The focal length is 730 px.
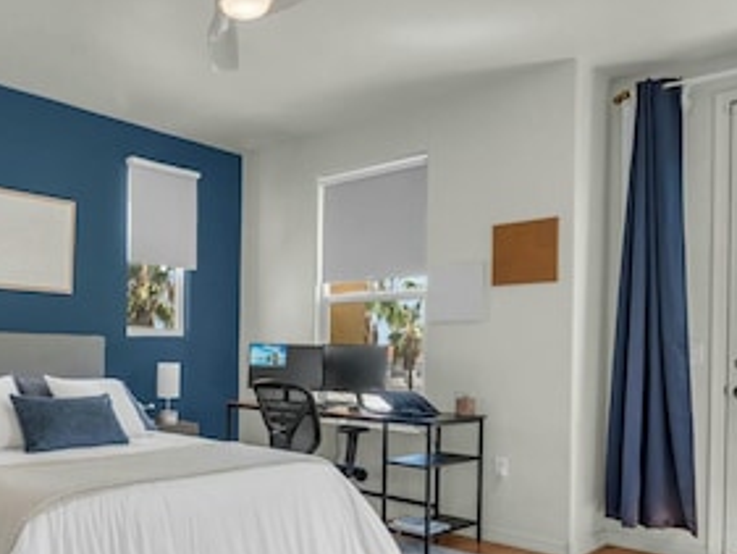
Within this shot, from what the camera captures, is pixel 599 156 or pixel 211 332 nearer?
pixel 599 156

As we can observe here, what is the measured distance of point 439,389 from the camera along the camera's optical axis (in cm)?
486

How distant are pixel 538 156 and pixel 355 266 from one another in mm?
1461

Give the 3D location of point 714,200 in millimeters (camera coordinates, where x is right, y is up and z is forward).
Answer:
(1782, 370, 4550)

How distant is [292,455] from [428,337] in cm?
193

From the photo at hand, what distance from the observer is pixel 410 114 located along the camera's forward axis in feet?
17.2

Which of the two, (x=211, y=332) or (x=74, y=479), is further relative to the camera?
(x=211, y=332)

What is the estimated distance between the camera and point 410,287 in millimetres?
5231

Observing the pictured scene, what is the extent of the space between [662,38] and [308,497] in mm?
2998

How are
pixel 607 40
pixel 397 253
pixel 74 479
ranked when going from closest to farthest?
pixel 74 479 < pixel 607 40 < pixel 397 253

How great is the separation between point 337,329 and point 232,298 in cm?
97

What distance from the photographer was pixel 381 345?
5.10 meters

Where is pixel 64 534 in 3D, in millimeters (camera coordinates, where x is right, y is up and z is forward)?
(-907, -773, 1999)

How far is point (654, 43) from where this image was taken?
438cm

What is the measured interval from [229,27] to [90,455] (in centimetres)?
186

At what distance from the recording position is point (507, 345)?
4649 mm

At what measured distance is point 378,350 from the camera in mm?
4975

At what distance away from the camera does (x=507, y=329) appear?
4.66 m

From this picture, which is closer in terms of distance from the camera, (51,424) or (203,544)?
(203,544)

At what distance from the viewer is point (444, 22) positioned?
392 centimetres

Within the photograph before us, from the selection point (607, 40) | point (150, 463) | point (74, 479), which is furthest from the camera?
point (607, 40)

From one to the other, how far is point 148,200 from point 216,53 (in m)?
2.41

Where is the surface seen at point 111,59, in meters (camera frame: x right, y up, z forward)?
(-1.43, 1.21, 4.01)
